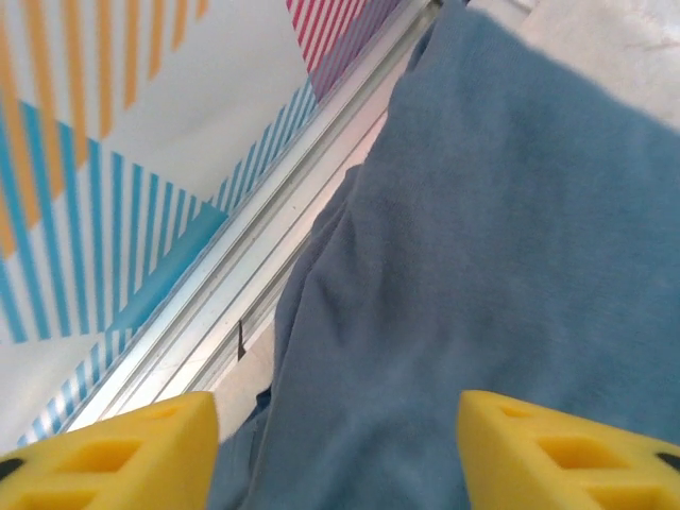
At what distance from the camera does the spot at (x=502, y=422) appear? 7.4 centimetres.
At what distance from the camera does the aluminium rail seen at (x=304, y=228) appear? 24.6 centimetres.
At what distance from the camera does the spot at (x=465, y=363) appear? 18.5 centimetres.
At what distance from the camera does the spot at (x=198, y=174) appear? 19.8 centimetres.
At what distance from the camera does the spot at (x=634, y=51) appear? 19.4 centimetres.
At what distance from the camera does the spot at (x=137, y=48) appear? 12.5 centimetres.
